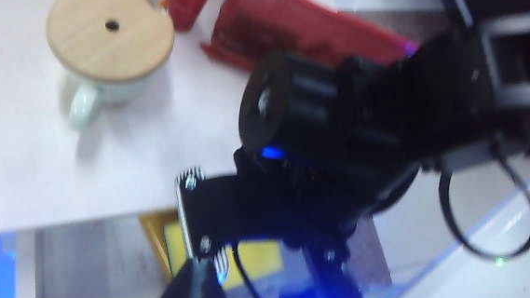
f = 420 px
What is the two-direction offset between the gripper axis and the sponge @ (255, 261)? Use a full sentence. The sideways and vertical offset from the gripper's axis to the sponge @ (255, 261) is 2.2 cm right and 26.2 cm down.
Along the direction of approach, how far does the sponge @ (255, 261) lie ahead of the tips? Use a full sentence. Counting only the direction the gripper points, the sponge @ (255, 261) is ahead of the jaw tips by 21.6 cm.
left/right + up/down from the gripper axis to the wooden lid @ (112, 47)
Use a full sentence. The sideways and vertical offset from the gripper's axis to the wooden lid @ (112, 47) is 10.0 cm left and 5.8 cm down.
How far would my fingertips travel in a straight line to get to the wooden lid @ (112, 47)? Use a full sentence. Distance from the claw tips to the wooden lid @ (112, 47) is estimated at 28.8 cm.
